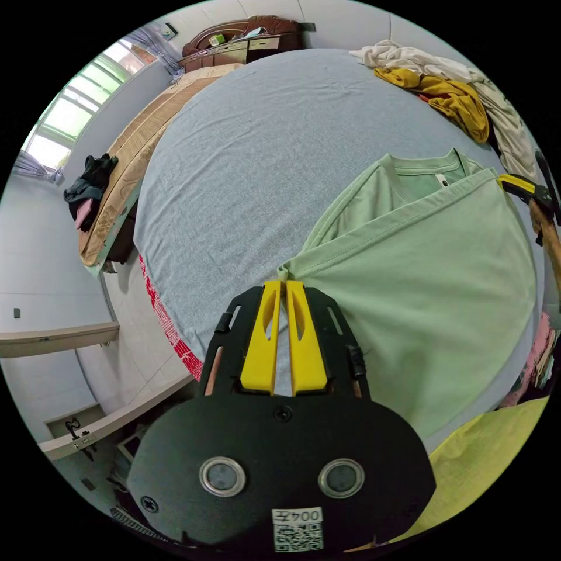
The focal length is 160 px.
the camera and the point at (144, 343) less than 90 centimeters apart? no
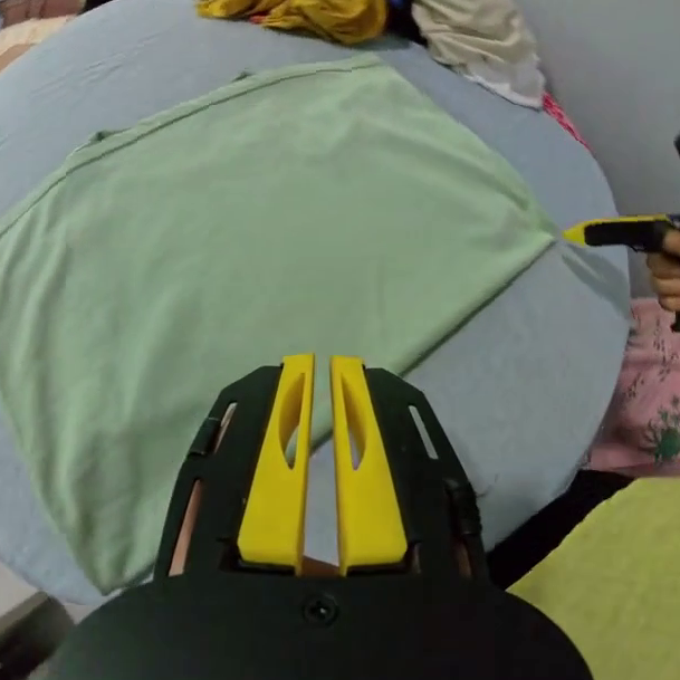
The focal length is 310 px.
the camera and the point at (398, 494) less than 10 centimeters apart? yes
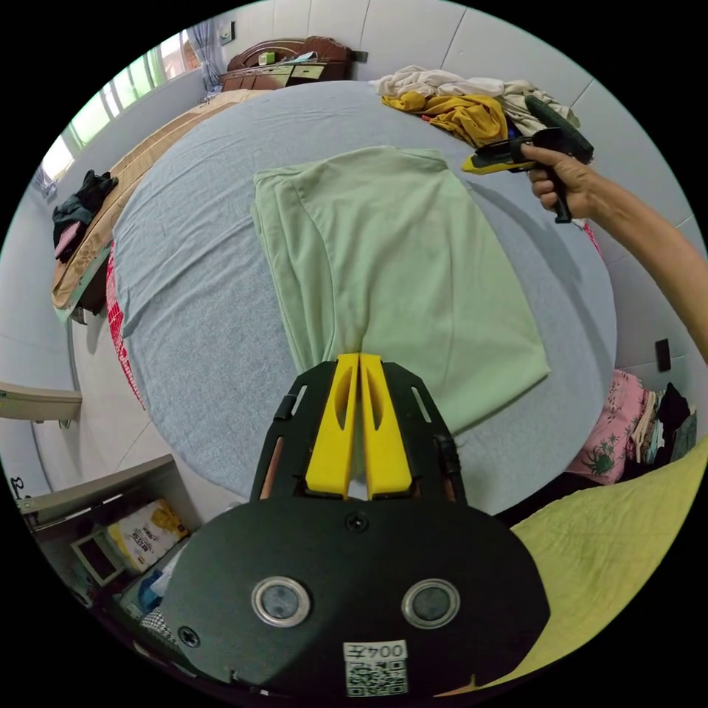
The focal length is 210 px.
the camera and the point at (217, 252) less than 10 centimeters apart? no
